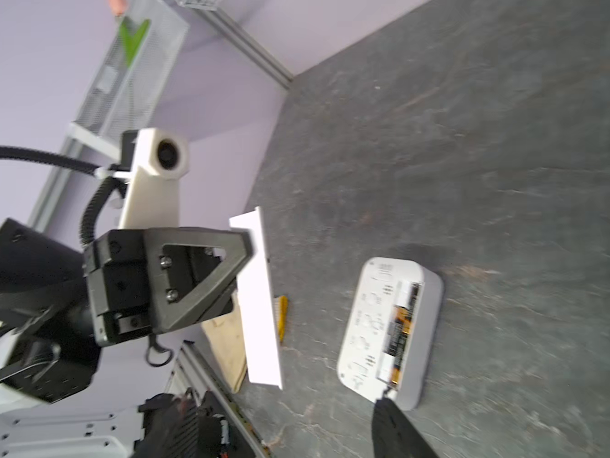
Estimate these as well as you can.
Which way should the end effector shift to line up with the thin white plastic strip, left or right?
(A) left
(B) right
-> A
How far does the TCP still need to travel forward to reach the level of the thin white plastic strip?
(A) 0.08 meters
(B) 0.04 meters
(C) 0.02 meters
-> A
